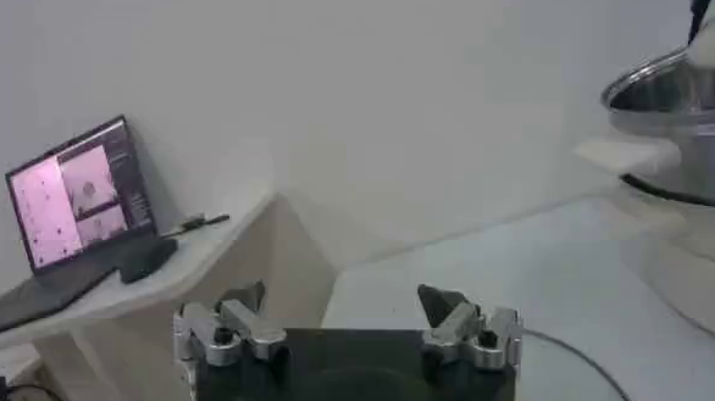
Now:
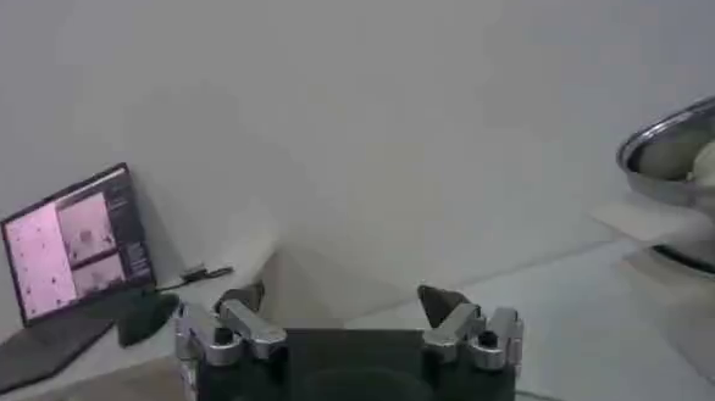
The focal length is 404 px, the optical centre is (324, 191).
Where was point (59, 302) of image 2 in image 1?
[65, 251]
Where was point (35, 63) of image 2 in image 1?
[30, 13]
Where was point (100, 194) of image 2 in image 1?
[101, 147]
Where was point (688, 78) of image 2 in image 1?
[688, 25]
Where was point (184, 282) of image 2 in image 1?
[183, 229]
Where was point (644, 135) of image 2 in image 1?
[631, 78]
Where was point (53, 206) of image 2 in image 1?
[55, 159]
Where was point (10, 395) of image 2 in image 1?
[22, 328]
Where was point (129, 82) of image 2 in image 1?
[125, 32]
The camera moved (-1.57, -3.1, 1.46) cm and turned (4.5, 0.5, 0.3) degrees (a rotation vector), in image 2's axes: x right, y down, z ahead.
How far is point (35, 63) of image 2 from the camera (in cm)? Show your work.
Match in image 1: (30, 13)
Lens distortion: small
Corrected for the turn = (30, 13) rotated by (-4.5, -0.5, -0.3) degrees = (33, 50)
Disparity in y = 50 − 63 = -13 px
Pixels from centre = 50 − 191 = -141 px
Depth = (focal length × move down − pixels from centre × move ahead) / disparity = (404 × (-3.1) − (-141) × 1.46) / (-13) = (-1252.4 − (-205.86)) / (-13) = -1046.54 / (-13) = 80.5 cm
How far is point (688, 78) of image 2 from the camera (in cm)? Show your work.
Match in image 1: (688, 25)
Lens distortion: small
Corrected for the turn = (688, 25) rotated by (-4.5, -0.5, -0.3) degrees = (671, 60)
Disparity in y = 60 − 78 = -18 px
Pixels from centre = 60 − 191 = -131 px
Depth = (focal length × move down − pixels from centre × move ahead) / disparity = (404 × (-3.1) − (-131) × 1.46) / (-18) = (-1252.4 − (-191.26)) / (-18) = -1061.14 / (-18) = 59.0 cm
